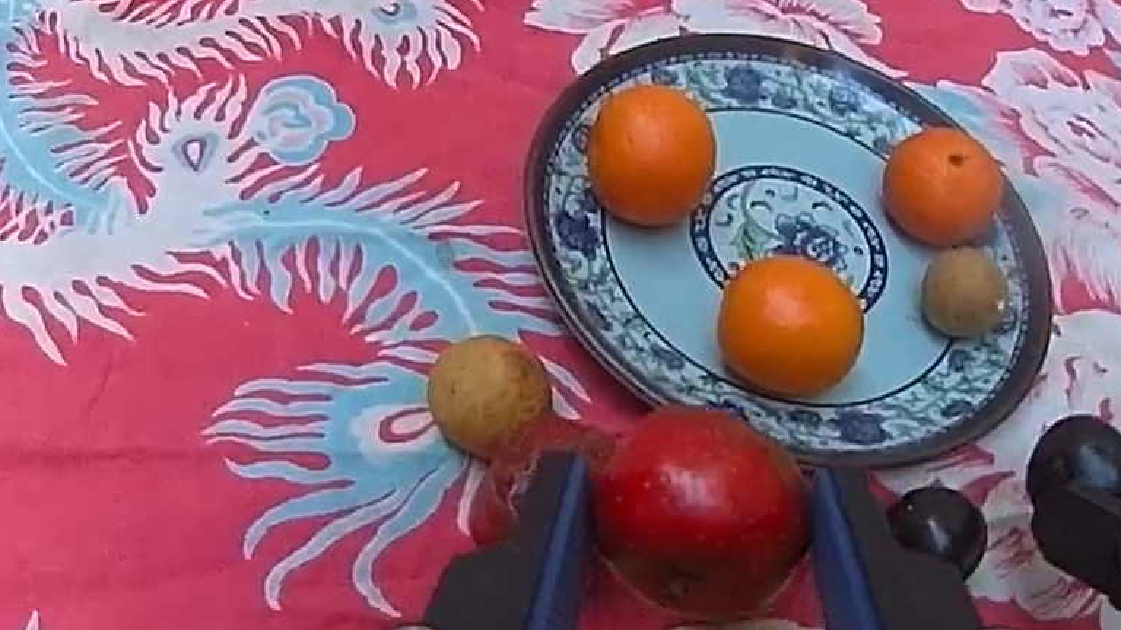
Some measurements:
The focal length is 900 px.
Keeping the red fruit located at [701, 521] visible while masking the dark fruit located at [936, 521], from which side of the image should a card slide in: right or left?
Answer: right
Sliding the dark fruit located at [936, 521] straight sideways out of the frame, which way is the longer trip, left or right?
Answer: left
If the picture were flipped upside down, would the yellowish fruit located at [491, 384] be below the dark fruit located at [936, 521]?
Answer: yes
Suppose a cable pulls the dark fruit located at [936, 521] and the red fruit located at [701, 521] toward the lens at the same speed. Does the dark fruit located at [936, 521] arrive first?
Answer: no
